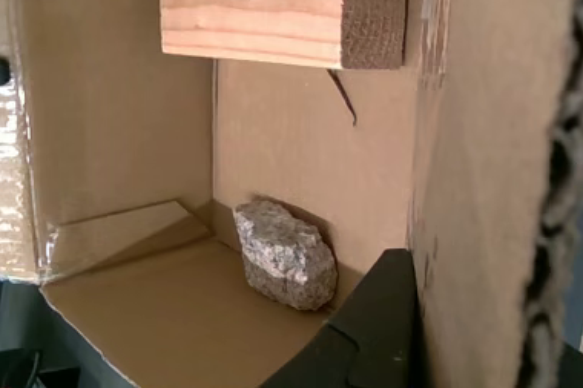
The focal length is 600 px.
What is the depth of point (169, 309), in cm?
29.2
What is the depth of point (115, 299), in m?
0.29
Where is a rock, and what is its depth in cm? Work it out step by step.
Location: (289, 264)
Edges: (277, 204), (298, 309)
Size in pixels = √((298 − 277)² + (309 − 204)²) = 107 px
Actual size ≈ 5.4 cm
Distance from the camera = focal length × actual size ÷ size in pixels = 600 × 5.4 ÷ 107 = 30.3 cm
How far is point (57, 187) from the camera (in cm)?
28.6
